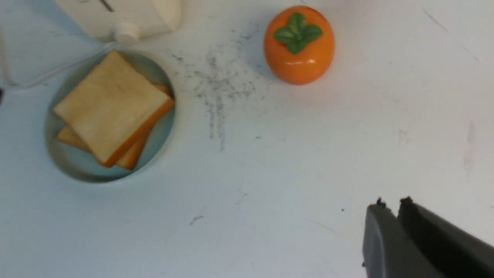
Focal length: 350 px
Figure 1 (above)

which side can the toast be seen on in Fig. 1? left
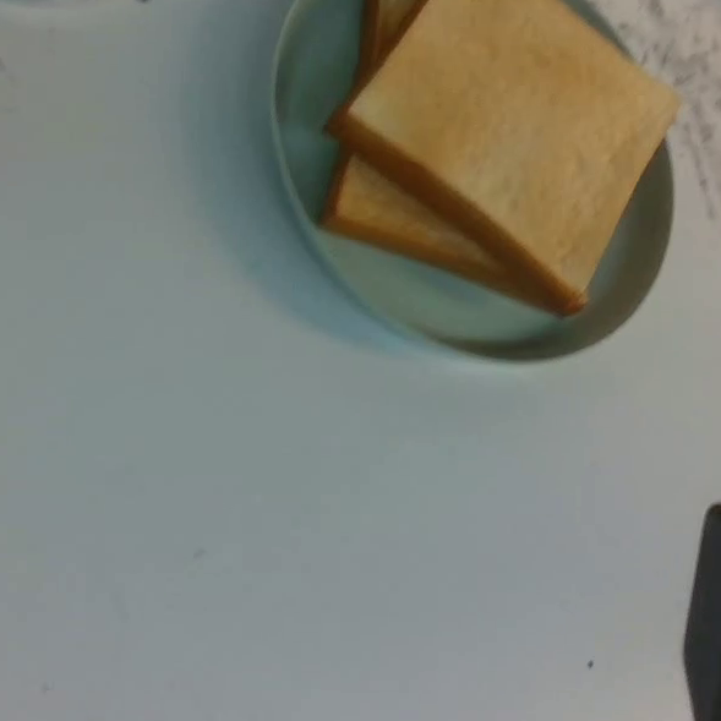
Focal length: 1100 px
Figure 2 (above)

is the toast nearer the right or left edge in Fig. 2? right
